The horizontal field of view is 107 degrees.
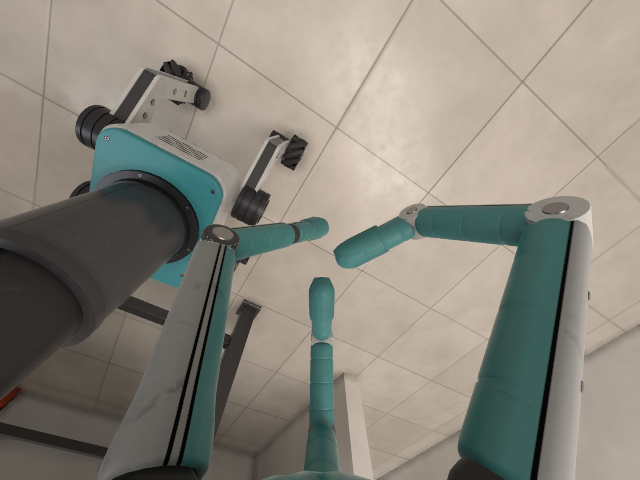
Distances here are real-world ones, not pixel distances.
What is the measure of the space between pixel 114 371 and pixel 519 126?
2156 mm

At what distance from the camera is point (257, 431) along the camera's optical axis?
1599mm

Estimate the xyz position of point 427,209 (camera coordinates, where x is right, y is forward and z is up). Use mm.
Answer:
(49, 107, 14)

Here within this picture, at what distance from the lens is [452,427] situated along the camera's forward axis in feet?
5.217

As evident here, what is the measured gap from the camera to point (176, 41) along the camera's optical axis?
65.6cm

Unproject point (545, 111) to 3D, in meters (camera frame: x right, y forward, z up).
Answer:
(0.707, 0.739, 0.403)

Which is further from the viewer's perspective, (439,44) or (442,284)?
(442,284)

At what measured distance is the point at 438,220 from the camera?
0.325 feet

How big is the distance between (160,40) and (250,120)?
0.979 ft

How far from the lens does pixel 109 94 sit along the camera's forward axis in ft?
2.335

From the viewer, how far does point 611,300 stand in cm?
109.1

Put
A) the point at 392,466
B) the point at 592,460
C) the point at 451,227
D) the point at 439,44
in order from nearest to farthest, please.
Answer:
the point at 451,227
the point at 439,44
the point at 592,460
the point at 392,466

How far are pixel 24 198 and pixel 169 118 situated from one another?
653 millimetres

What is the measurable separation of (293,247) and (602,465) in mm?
1694

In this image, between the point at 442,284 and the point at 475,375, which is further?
the point at 475,375

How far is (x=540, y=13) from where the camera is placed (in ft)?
2.078

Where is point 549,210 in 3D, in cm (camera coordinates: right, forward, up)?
(6.8, 7.0, 0.9)

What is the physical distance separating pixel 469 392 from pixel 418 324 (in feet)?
2.286

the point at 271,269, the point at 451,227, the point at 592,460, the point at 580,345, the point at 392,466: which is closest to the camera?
the point at 580,345

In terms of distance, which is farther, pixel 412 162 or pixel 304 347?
pixel 304 347

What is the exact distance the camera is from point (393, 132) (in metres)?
0.764

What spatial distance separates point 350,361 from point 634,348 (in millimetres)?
1366

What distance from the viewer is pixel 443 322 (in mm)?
1149
